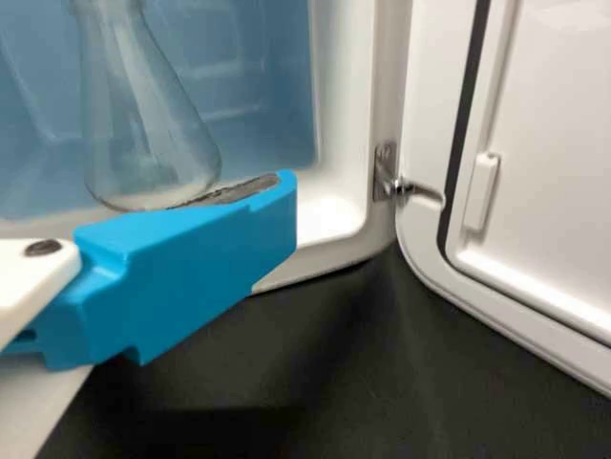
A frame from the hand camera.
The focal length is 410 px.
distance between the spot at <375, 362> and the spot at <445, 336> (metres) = 0.04
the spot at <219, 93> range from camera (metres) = 0.37
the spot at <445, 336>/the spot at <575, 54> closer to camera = spot at <575, 54>
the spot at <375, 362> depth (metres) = 0.19
